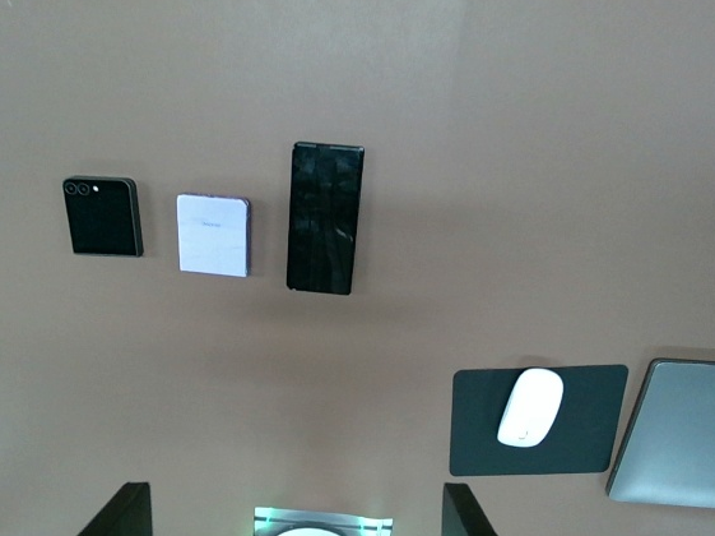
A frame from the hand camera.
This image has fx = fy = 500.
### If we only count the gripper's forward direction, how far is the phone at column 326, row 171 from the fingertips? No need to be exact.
14 in.

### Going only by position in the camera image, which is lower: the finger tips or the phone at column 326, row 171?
The finger tips.

